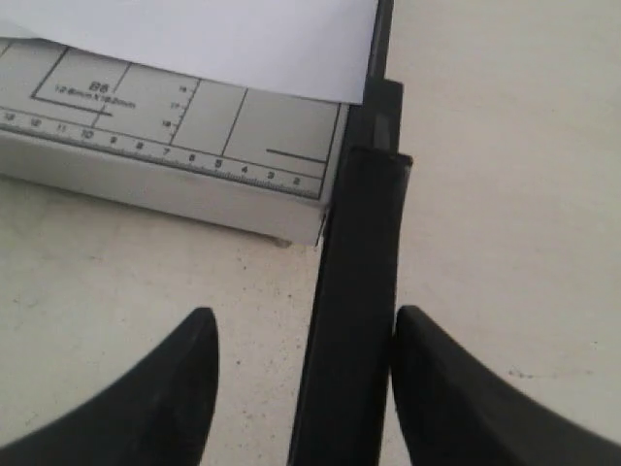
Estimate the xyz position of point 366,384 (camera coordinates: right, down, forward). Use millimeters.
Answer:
(13, 38, 106)

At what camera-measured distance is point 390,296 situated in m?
0.118

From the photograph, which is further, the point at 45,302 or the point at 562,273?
the point at 562,273

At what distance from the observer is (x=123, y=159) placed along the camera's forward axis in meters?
0.178

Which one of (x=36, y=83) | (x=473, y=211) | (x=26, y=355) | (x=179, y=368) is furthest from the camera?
(x=473, y=211)

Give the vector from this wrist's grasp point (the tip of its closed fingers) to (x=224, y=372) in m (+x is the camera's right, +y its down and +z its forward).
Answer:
(-0.031, 0.027, 0.056)

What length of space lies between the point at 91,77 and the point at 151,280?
0.286 ft

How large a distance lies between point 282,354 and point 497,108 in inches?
7.14

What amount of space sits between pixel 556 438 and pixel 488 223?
16.8 cm

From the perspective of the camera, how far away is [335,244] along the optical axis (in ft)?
0.412

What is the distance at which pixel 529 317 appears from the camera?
7.88 inches

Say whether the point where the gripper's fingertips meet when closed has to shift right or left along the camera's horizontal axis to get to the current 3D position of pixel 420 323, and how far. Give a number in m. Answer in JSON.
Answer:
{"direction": "right", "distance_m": 0.025}

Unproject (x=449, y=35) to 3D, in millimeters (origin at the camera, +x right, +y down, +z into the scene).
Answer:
(87, -110, 299)

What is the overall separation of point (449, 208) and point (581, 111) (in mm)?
113

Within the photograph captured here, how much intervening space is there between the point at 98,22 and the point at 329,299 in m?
0.175

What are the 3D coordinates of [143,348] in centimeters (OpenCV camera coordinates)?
(-6.2, 5.0, 17.9)

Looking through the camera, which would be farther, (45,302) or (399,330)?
(45,302)

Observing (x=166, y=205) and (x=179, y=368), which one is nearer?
(x=179, y=368)

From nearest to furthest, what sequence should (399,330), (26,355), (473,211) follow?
(399,330), (26,355), (473,211)

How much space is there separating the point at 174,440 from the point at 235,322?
0.105 meters

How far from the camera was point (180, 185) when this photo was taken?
0.183 metres

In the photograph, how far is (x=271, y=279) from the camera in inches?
7.81

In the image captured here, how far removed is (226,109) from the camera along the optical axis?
19.6 centimetres

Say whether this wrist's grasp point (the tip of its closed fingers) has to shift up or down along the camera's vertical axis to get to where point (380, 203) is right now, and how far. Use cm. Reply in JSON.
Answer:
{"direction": "up", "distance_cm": 3.4}

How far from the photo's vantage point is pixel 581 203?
0.774 feet

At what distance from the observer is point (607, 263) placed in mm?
218

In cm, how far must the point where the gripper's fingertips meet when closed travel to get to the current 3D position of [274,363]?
6.6
